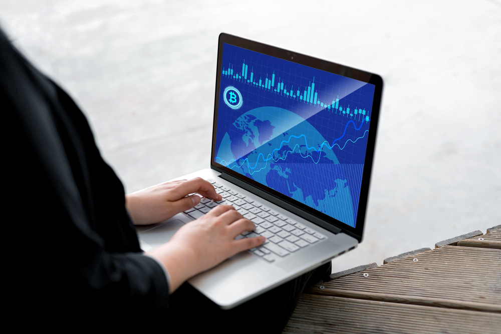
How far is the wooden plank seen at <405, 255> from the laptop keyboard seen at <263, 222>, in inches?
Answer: 9.5 inches
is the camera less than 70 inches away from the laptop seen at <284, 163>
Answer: Yes
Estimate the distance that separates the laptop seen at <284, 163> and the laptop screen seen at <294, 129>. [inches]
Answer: 2.5 inches
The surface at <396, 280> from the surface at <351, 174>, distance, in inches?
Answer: 7.3 inches
